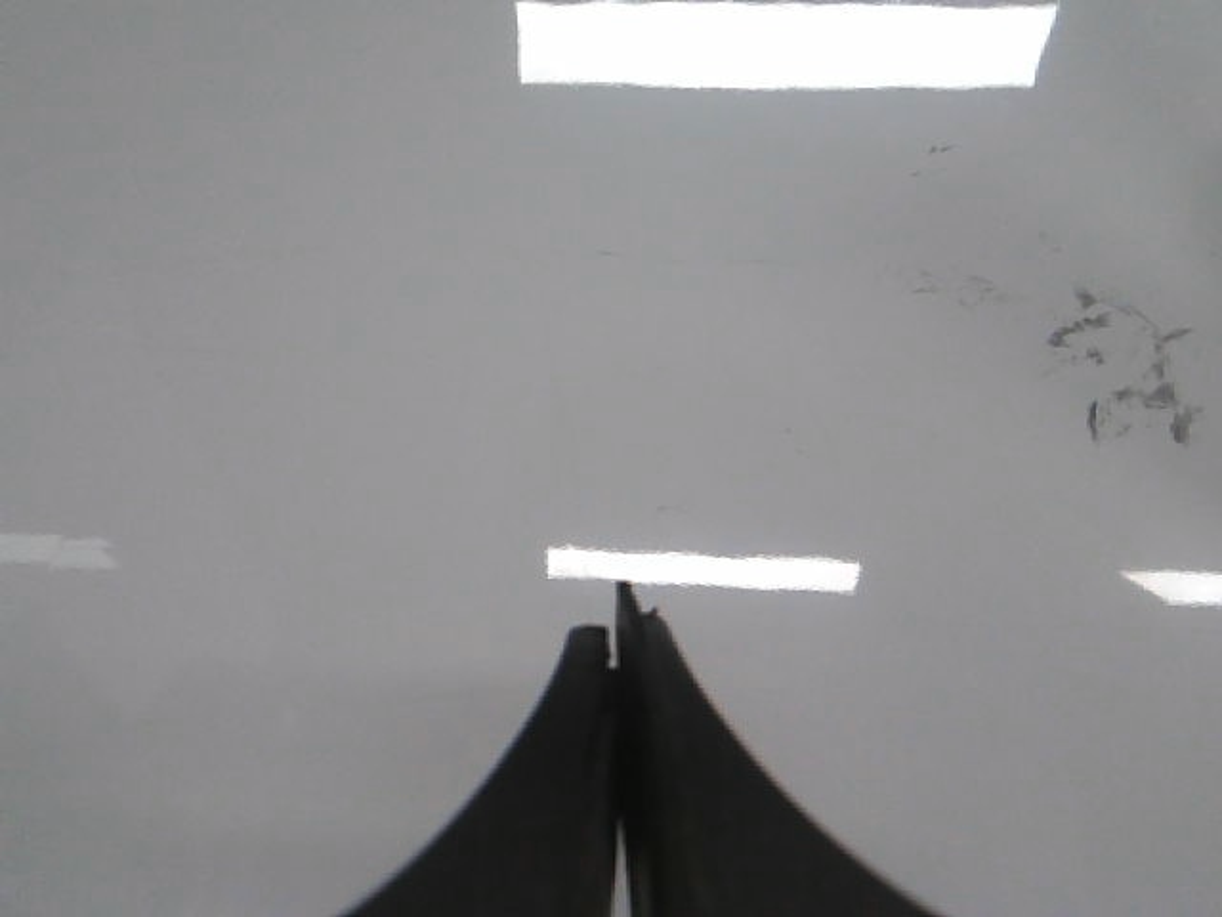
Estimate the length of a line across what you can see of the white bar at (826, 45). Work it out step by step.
Physical size ≈ 20.6 cm
Edges: (520, 44), (1043, 46)
Size in the image = √((1043 − 520)² + (46 − 44)²) = 523 px
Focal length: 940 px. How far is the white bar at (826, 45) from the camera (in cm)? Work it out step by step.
Distance from the camera = focal length × physical size ÷ size in the image = 940 × 20.6 ÷ 523 = 37.0 cm
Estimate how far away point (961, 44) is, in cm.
37.4
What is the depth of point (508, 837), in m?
0.070
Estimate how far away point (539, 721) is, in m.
0.089
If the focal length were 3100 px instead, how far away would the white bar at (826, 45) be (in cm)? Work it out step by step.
Distance from the camera = focal length × physical size ÷ size in the image = 3100 × 20.6 ÷ 523 = 122.1 cm
